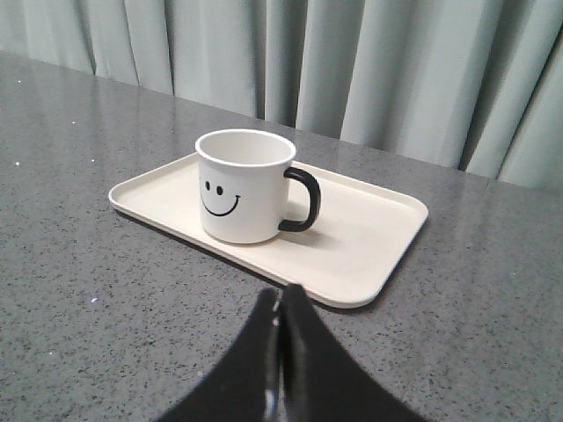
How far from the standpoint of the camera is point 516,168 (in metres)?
0.591

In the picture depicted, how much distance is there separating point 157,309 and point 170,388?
0.073 metres

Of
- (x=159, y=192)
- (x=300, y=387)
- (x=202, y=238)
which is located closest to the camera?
(x=300, y=387)

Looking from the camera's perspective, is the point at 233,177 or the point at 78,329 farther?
the point at 233,177

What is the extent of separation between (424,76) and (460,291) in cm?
35.0

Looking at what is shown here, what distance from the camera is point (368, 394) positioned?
67mm

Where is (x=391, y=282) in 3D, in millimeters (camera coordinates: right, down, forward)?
(100, 73, 385)

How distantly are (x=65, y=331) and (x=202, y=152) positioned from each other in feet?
0.579

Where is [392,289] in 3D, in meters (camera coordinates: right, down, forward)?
(0.099, 0.077, 0.376)

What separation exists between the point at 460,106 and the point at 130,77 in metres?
0.641

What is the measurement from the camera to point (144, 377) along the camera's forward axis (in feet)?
0.919

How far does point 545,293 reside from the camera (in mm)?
390

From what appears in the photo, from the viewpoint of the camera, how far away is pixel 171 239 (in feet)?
1.374

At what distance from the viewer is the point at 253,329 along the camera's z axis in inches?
3.51

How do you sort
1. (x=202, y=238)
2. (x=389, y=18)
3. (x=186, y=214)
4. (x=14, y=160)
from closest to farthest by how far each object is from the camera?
(x=202, y=238)
(x=186, y=214)
(x=14, y=160)
(x=389, y=18)

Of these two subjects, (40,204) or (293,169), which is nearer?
(293,169)

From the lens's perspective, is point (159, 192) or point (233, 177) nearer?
point (233, 177)

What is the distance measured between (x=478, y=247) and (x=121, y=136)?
19.84 inches

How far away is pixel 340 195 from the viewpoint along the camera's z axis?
525 millimetres

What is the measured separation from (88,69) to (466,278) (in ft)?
2.901

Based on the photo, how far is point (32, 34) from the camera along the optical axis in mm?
992

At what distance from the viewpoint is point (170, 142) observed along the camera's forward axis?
0.642 metres

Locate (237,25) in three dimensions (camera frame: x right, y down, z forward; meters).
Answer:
(-0.068, -0.292, 0.724)
